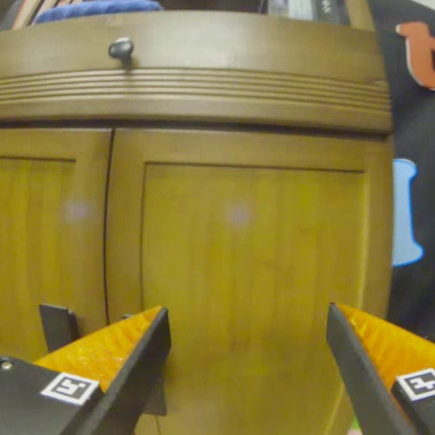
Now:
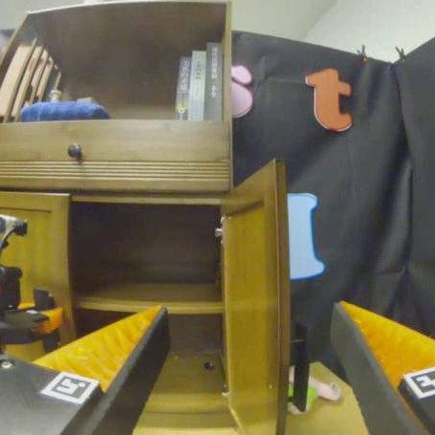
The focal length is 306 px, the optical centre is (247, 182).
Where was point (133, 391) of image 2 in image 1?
on the gripper
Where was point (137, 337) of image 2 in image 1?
on the gripper
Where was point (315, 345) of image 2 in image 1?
hidden
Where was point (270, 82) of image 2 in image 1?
hidden
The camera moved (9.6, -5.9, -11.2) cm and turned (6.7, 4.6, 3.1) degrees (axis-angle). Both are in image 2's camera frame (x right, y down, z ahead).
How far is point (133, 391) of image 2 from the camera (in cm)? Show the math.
Same point in image 1: it moves with the camera, so can't triangulate
Depth by eye ≈ 8.2 cm
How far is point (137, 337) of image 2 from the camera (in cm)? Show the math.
Same point in image 1: it moves with the camera, so can't triangulate
Depth by eye ≈ 11.1 cm
